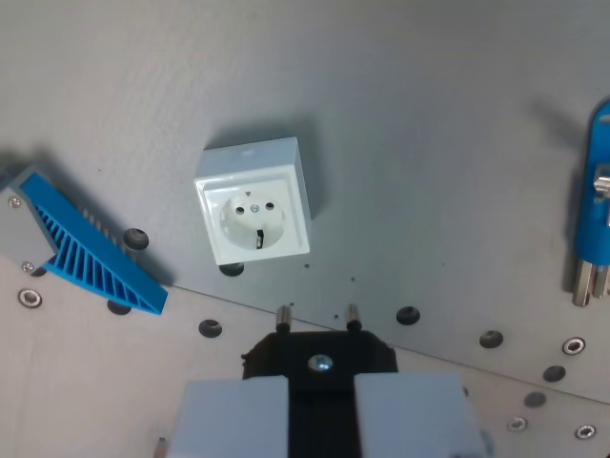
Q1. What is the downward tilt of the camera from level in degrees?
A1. 61°

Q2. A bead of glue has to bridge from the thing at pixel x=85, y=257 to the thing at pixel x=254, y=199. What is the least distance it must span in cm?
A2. 6.6cm

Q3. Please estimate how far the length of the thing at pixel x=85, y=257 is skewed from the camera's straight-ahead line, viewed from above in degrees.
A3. 42°

